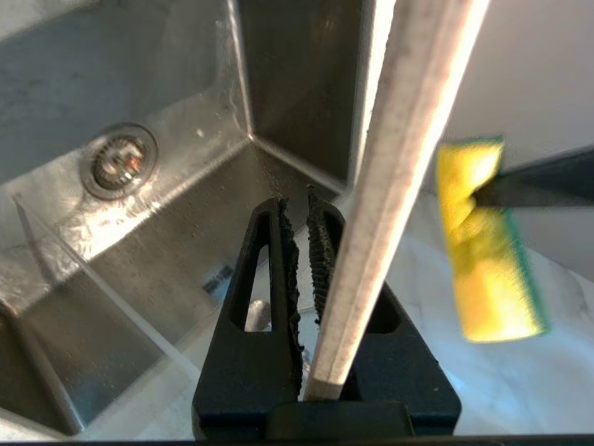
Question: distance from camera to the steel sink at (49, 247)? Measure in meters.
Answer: 0.503 m

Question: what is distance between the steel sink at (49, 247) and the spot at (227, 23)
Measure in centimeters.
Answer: 39.0 cm

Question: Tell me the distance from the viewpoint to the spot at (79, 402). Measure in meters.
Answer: 0.450 m

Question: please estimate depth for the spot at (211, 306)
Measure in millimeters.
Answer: 534 mm

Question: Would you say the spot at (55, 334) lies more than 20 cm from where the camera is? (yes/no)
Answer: yes

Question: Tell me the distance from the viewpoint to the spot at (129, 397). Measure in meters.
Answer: 0.461 m

